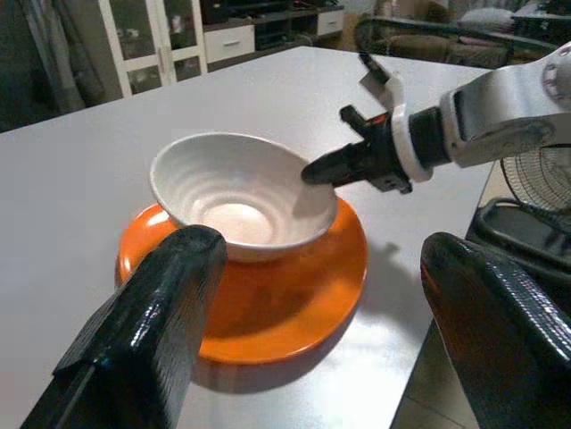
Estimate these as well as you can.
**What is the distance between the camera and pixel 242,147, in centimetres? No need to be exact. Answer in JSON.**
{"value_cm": 35}

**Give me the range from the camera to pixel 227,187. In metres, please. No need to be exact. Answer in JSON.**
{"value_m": 0.35}

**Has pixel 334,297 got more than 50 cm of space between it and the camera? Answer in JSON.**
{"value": false}

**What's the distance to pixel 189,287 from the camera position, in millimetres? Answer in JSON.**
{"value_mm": 73}

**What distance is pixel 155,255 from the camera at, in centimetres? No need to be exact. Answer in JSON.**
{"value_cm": 8}

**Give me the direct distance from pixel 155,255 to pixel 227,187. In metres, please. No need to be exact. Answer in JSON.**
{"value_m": 0.28}

